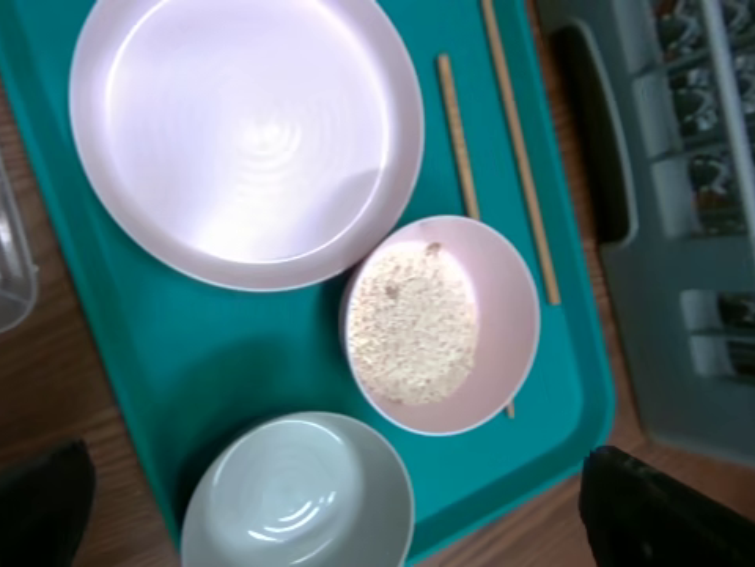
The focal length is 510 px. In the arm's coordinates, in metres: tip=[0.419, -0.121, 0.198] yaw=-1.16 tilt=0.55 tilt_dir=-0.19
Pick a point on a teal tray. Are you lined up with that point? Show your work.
Teal tray: pixel (217, 364)
Going straight down, the gripper lands at: (217, 342)
Offset right in the picture ≈ 0.000 m
Offset up in the picture ≈ -0.012 m
Picture right, in the arm's axes = (cos(yaw), sin(yaw)) = (cos(-1.16), sin(-1.16)) = (0.399, -0.917)
Picture up, in the arm's axes = (-sin(yaw), cos(yaw)) = (0.917, 0.399)
Move = offset right × picture right + offset up × picture up = 0.000 × (0.399, -0.917) + (-0.012) × (0.917, 0.399) = (-0.011, -0.005) m
Goal = tip + move = (0.419, -0.121) + (-0.011, -0.005) = (0.408, -0.126) m
Distance to move = √((-0.011)² + (-0.005)²) = 0.012 m
Lined up (within 0.02 m)? 0.012 < 0.02, so yes
